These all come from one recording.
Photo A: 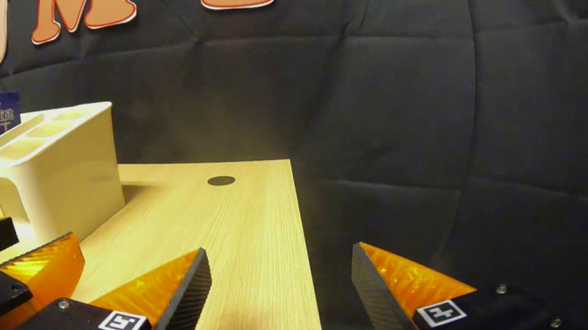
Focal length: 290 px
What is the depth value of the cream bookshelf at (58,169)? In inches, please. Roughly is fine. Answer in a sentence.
Seen from the camera, the cream bookshelf at (58,169) lies at a depth of 10 in.

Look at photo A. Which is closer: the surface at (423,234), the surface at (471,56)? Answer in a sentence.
Of the surface at (423,234) and the surface at (471,56), the camera is closer to the surface at (471,56).

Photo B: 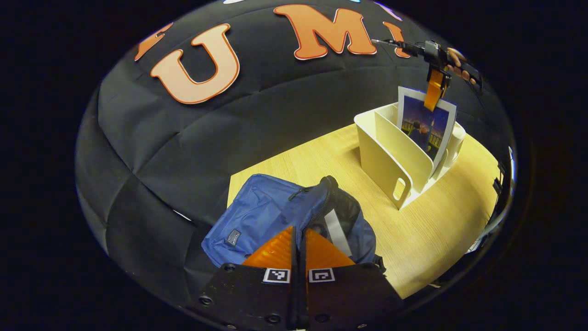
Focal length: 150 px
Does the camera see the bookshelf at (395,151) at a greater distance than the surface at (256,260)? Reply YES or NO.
YES

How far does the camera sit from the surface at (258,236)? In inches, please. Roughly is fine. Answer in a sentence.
Looking through the camera, the surface at (258,236) is about 13 in away.

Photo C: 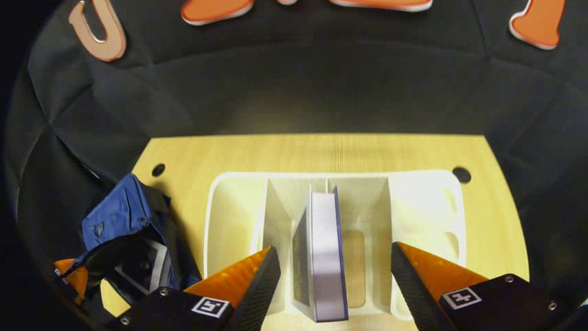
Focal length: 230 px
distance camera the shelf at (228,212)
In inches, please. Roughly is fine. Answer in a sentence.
Looking through the camera, the shelf at (228,212) is about 15 in away.

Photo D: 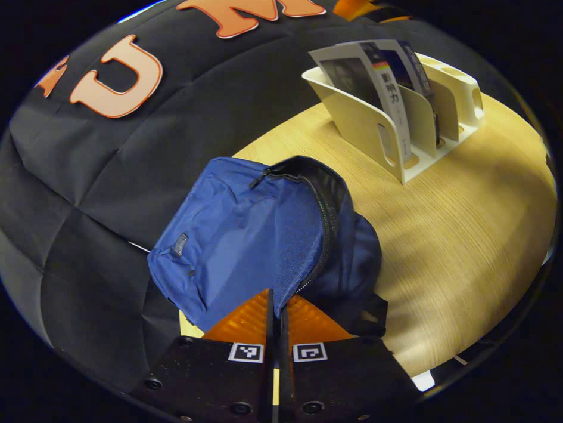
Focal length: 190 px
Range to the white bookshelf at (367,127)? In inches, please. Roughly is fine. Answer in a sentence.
Looking through the camera, the white bookshelf at (367,127) is about 10 in away.

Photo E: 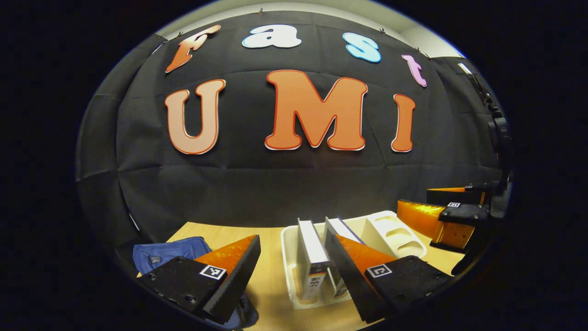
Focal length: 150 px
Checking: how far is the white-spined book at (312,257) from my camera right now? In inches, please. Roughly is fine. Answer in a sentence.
The distance between the lens and the white-spined book at (312,257) is 7 in.

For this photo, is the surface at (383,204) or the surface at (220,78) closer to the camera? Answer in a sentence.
Of the surface at (383,204) and the surface at (220,78), the lower depth value goes to the surface at (220,78).

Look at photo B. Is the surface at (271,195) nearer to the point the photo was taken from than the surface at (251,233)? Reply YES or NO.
NO

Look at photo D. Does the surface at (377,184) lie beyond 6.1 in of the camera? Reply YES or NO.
YES

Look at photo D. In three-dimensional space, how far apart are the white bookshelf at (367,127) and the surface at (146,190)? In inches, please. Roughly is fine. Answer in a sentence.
The straight-line distance between the white bookshelf at (367,127) and the surface at (146,190) is 28 in.

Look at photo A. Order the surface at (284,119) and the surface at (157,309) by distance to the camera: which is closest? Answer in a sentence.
For the surface at (284,119) versus the surface at (157,309), closer to the camera is the surface at (157,309).

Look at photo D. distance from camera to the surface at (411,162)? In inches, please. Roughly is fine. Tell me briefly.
The camera depth at the surface at (411,162) is 11 in.

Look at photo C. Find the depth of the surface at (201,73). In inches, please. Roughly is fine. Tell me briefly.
The camera depth at the surface at (201,73) is 15 in.

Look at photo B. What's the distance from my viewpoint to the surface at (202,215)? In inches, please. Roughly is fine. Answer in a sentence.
The estimated depth of the surface at (202,215) from the camera is 24 in.

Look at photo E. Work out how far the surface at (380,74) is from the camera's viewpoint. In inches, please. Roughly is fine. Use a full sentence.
The distance between the camera and the surface at (380,74) comes out to 17 in.

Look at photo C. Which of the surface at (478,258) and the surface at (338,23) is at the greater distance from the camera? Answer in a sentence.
Between the surface at (478,258) and the surface at (338,23), the more distant from the lens is the surface at (478,258).

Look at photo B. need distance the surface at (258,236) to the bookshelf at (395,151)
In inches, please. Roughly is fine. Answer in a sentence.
Measured point to point, the surface at (258,236) and the bookshelf at (395,151) are 19 in apart.

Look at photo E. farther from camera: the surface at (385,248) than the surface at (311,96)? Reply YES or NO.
NO

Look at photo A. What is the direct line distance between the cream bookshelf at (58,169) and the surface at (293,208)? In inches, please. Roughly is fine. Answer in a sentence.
The actual distance between the cream bookshelf at (58,169) and the surface at (293,208) is close to 13 in.

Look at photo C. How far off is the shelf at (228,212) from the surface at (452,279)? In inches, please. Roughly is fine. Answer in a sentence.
As the crow flies, the surface at (452,279) to the shelf at (228,212) is 14 in.

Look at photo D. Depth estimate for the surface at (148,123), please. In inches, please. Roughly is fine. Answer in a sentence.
As far as I can tell, the surface at (148,123) is 17 in from the camera.

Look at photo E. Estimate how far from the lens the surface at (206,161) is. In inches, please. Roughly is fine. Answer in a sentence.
The camera is separated from the surface at (206,161) by 20 in.

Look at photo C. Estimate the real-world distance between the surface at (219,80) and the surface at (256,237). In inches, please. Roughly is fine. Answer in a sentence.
The distance from the surface at (219,80) to the surface at (256,237) is 14 in.

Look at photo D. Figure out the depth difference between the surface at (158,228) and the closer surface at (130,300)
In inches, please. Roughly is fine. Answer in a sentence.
Subtracting the depth of the surface at (130,300) from that of the surface at (158,228) gives 8 in.

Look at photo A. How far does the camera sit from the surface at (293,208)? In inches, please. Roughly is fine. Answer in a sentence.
The camera is separated from the surface at (293,208) by 17 in.

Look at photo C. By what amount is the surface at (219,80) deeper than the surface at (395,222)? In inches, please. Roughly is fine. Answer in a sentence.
Relative to the surface at (395,222), the surface at (219,80) is further back by 6 in.

